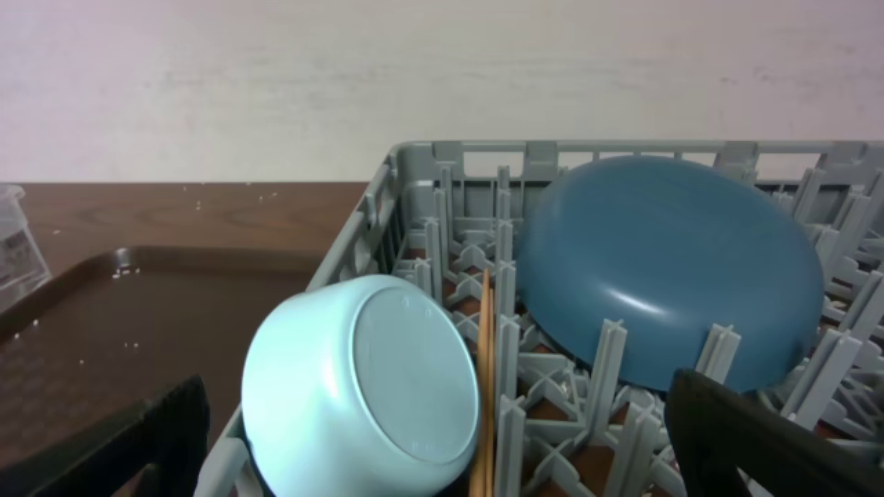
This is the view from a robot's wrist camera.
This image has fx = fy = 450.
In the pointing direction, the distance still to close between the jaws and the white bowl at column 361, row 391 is 2.4 in.
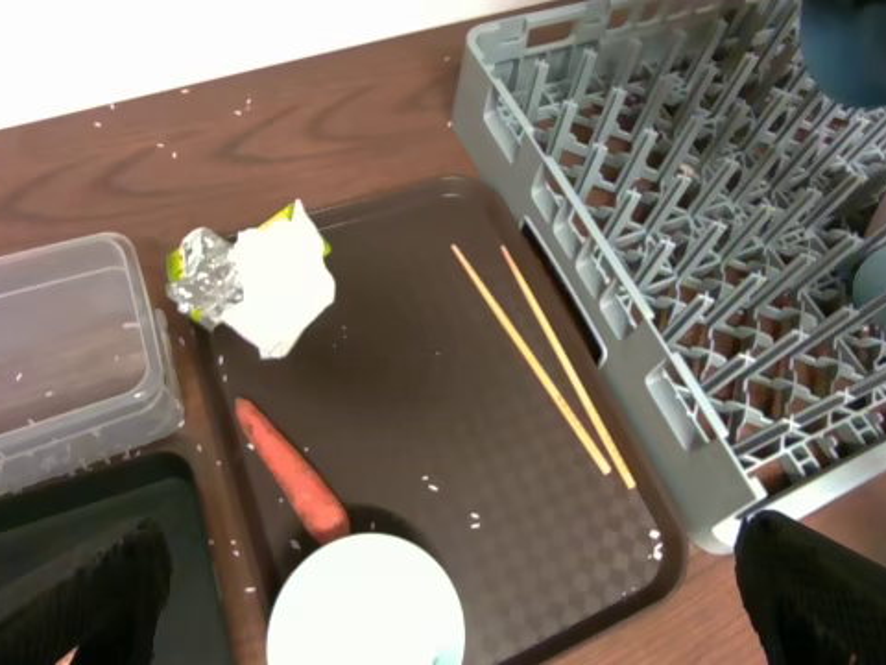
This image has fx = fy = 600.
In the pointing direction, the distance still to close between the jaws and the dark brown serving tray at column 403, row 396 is 13.4 in.
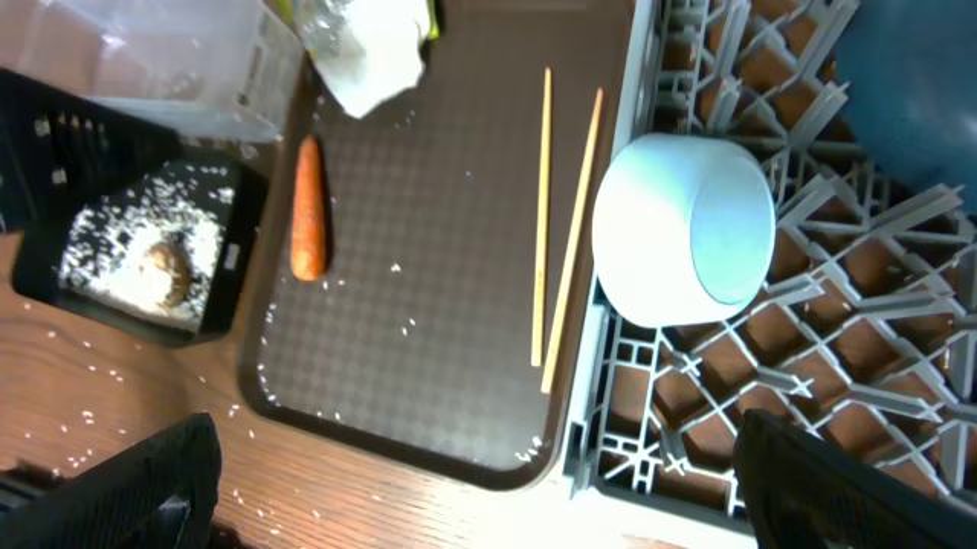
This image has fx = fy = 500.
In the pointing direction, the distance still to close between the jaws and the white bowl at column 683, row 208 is 6.5 in.
